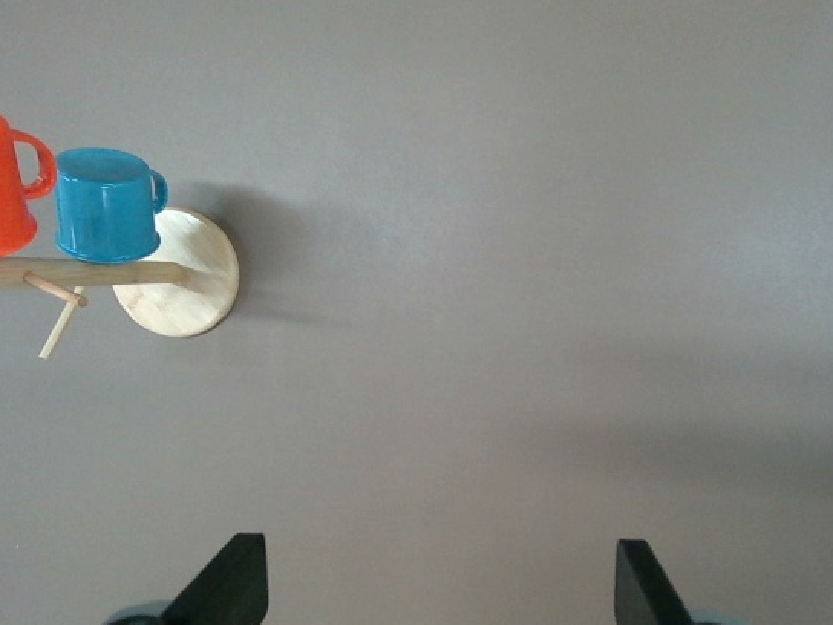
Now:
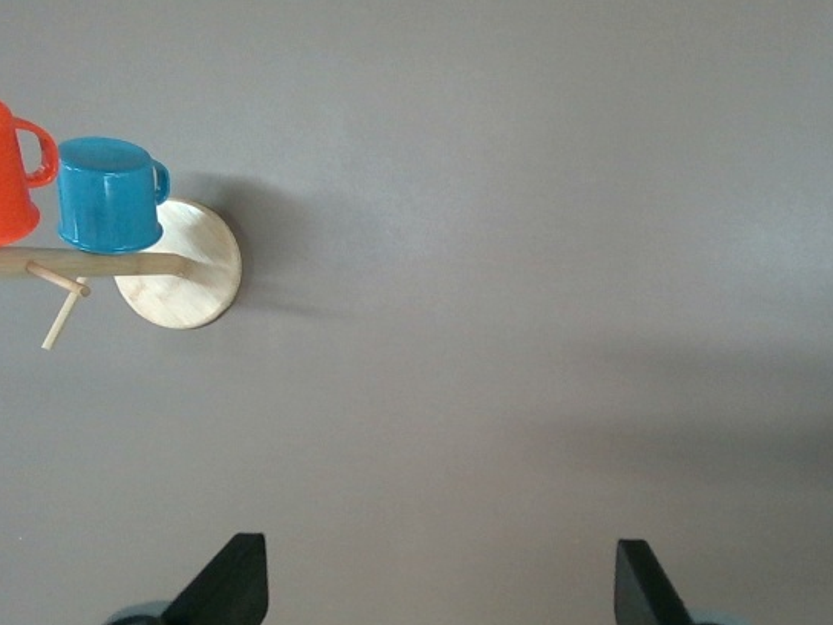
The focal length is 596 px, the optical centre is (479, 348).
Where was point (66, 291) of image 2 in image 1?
[63, 301]
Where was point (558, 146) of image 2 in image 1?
[554, 154]
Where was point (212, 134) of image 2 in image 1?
[210, 142]
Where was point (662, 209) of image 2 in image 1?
[658, 216]
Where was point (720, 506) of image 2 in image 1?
[718, 513]
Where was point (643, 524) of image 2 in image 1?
[646, 525]
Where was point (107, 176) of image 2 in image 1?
[105, 187]
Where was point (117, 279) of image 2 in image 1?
[115, 288]
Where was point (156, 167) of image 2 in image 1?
[154, 177]
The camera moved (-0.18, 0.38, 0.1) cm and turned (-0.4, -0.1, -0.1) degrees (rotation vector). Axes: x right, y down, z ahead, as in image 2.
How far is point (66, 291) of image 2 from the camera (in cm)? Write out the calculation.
In image 1: (63, 301)
Lens distortion: small
Corrected for the turn = (63, 301) rotated by (0.4, 0.1, 0.1) degrees = (64, 296)
Parallax in y = 296 - 291 = 5 px, too small to triangulate
Estimated depth ≈ 62.0 cm
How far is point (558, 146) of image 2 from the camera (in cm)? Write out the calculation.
In image 1: (554, 154)
Lens distortion: small
Corrected for the turn = (554, 154) rotated by (0.4, 0.1, 0.1) degrees = (556, 149)
Parallax in y = 149 - 146 = 3 px, too small to triangulate
Estimated depth ≈ 58.1 cm
